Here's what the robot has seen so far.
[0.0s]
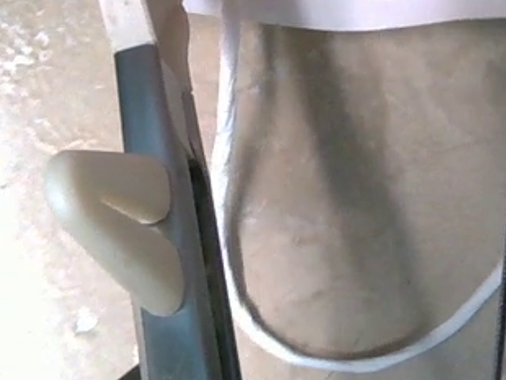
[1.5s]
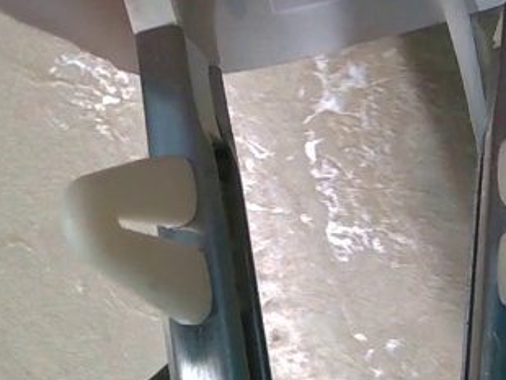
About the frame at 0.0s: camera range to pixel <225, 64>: 165 millimetres.
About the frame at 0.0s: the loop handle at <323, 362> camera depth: 168 millimetres.
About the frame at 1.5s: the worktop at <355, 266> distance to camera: 152 millimetres.
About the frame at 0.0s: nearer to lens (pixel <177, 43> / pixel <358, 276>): Pixel <177, 43>.
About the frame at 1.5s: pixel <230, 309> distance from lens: 76 millimetres.
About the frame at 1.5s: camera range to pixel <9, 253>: 184 millimetres.
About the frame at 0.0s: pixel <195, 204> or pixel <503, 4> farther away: Pixel <503, 4>.
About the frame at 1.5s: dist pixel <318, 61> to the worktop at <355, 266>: 49 millimetres.
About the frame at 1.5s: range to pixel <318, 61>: 145 millimetres.
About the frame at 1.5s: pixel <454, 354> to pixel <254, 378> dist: 88 millimetres.
